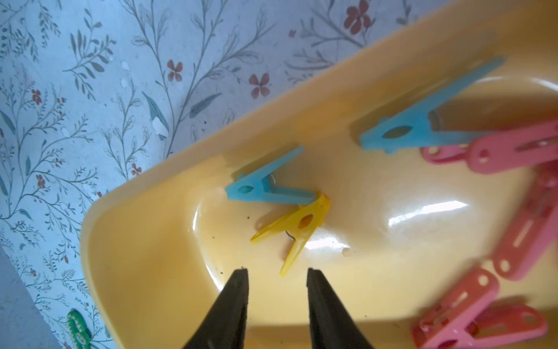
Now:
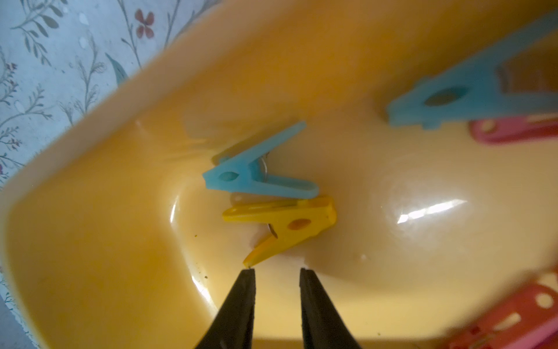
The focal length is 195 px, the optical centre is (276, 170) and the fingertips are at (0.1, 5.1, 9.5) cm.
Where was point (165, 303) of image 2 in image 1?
[189, 293]
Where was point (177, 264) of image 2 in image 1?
[196, 261]
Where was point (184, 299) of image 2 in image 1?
[204, 291]
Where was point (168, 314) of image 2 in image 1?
[192, 303]
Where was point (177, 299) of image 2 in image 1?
[199, 290]
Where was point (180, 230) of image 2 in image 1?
[200, 232]
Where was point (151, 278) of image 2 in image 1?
[178, 272]
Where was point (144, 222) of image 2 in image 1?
[172, 226]
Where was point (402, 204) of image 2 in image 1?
[376, 208]
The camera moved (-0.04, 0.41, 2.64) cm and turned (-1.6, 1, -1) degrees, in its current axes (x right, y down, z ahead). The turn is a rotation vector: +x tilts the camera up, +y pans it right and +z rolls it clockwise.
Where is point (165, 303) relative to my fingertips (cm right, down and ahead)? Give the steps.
Match in image 1: (189, 293)
Lens distortion: small
Without the rotation = (189, 293) rotated by (1.6, -1, 1) degrees = (184, 285)
Shift in x = 184 - 165 = 19 px
Pixels from centre = 184 - 276 = -92 px
Depth = (focal length * move right - pixels from centre * move ahead) / shift = (195 * (-0.04) - (-92) * 2.64) / 19 = (-7.8 - (-242.88)) / 19 = 235.08 / 19 = 12.4 cm
Right of the camera ~ -7.1 cm
Down from the camera ~ 7.9 cm
Offset = (right, down, depth) - fingertips = (-7.1, 7.9, 12.4) - (0.1, 5.1, 9.5) = (-7.2, 2.8, 2.9) cm
Between the fingers? no
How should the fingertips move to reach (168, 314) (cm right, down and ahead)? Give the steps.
Match in image 1: (192, 303)
Lens distortion: small
Without the rotation = (192, 303) rotated by (1.6, -1, 1) degrees = (187, 295)
Shift in x = 187 - 168 = 19 px
Pixels from centre = 187 - 276 = -89 px
Depth = (focal length * move right - pixels from centre * move ahead) / shift = (195 * (-0.04) - (-89) * 2.64) / 19 = (-7.8 - (-234.96)) / 19 = 227.16 / 19 = 12.0 cm
Right of the camera ~ -6.7 cm
Down from the camera ~ 8.3 cm
Offset = (right, down, depth) - fingertips = (-6.7, 8.3, 12.0) - (0.1, 5.1, 9.5) = (-6.8, 3.2, 2.5) cm
Between the fingers? no
